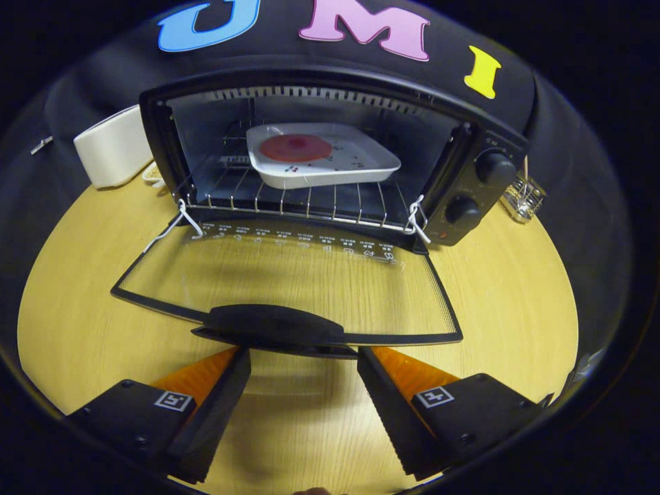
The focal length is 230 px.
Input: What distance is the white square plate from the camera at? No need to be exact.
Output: 0.21 m.
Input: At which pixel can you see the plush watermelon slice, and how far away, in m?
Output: Not in view.
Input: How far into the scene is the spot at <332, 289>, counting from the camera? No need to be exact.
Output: 0.20 m.
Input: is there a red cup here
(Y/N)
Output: N.
